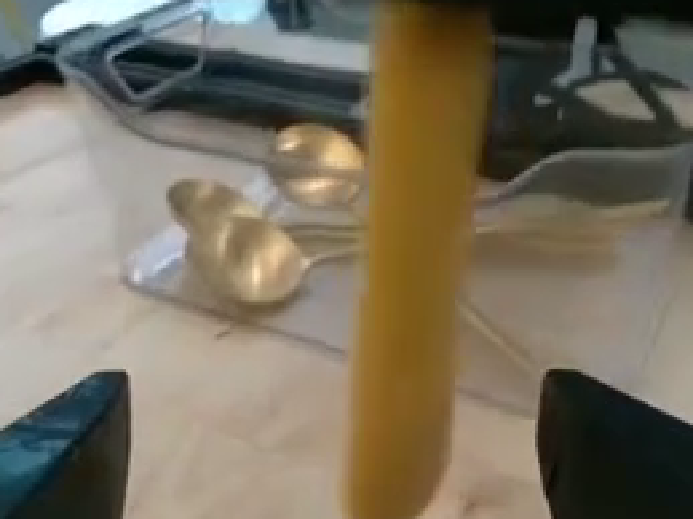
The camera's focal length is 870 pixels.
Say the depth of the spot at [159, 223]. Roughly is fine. 40 cm.
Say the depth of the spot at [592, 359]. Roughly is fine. 35 cm.
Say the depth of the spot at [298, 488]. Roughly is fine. 29 cm.
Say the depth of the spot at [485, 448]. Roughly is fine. 31 cm.
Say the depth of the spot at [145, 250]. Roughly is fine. 40 cm.
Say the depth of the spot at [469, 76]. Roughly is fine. 9 cm.
